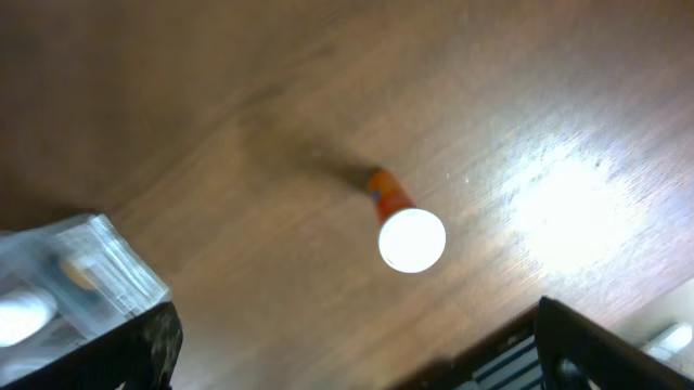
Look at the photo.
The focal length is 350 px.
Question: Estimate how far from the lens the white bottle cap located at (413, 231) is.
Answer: 18.2 cm

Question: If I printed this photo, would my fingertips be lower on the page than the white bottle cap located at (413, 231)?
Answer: yes

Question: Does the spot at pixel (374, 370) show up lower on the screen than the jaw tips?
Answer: yes

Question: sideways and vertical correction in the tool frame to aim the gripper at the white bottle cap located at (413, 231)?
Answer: right: 3.6 cm; down: 2.2 cm

